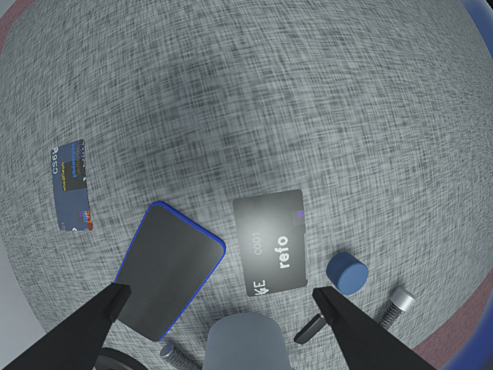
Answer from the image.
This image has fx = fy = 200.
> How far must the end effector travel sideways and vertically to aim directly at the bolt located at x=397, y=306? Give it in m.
right: 0.181 metres, down: 0.088 metres
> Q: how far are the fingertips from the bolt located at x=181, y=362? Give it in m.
0.153 metres
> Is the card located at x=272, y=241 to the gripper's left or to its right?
right
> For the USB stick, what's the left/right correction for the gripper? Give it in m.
right: 0.083 metres
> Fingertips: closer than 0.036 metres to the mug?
nope
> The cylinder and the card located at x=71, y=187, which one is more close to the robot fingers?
the cylinder
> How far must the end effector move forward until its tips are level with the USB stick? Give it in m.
0.056 metres
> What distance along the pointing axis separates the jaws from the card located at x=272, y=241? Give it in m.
0.075 metres
